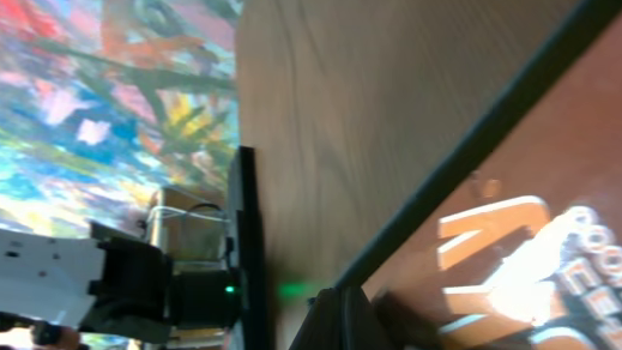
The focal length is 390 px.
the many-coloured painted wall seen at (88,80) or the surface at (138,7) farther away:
many-coloured painted wall seen at (88,80)
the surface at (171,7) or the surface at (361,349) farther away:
surface at (171,7)
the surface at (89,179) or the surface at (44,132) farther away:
surface at (89,179)
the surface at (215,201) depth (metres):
1.84
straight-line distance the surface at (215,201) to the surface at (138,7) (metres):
0.98
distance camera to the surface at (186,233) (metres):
1.68
